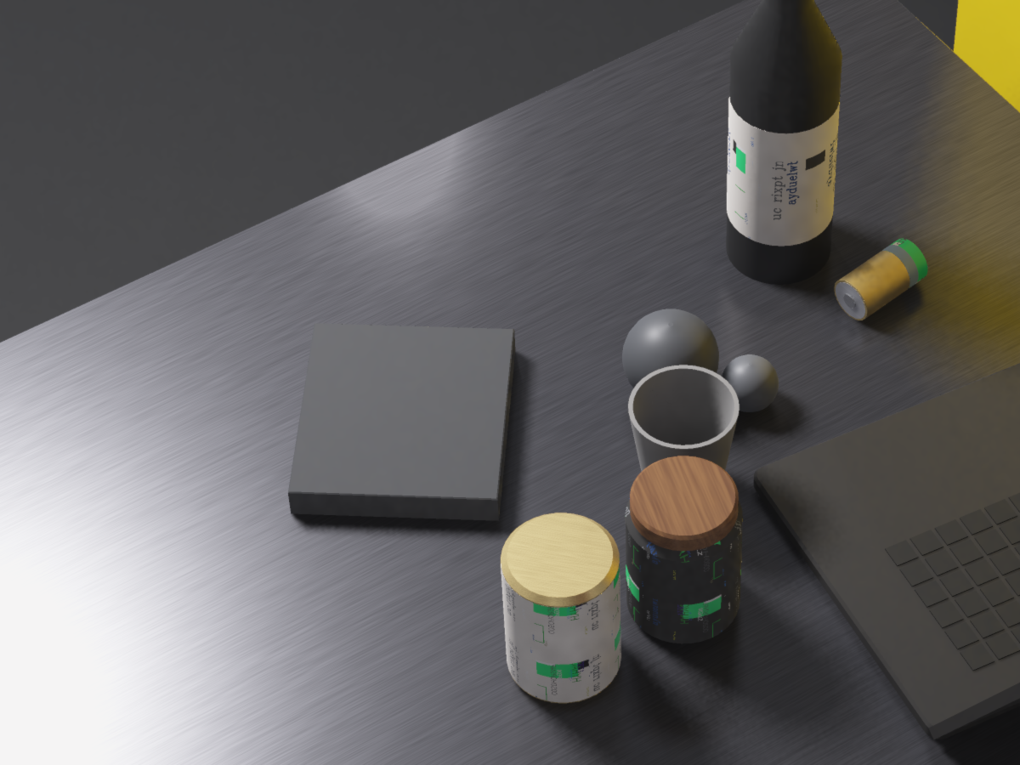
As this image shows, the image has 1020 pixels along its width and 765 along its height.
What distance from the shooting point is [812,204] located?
84.92 inches

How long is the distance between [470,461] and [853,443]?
261mm

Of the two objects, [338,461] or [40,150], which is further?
[40,150]

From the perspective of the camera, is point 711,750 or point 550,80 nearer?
point 711,750

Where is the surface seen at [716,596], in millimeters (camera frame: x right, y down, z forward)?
(132, 136, 1968)

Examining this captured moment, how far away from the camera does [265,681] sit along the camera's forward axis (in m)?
1.996

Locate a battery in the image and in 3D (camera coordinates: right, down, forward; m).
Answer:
[881, 279], at (0.261, -0.073, 2.169)

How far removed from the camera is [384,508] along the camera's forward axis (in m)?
2.075

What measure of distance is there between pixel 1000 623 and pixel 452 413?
0.399 meters

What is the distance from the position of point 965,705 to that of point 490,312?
18.49 inches

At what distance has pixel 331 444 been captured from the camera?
2096 mm

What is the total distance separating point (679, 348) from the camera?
2.091 metres

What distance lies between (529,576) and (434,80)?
1902 mm

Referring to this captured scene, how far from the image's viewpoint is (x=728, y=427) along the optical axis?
2.014 metres

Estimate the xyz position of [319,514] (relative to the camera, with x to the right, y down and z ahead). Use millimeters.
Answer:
(-129, 89, 2085)

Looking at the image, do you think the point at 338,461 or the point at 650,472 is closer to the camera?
the point at 650,472

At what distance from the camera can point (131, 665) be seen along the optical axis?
6.587 ft

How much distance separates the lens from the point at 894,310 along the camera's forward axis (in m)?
2.190
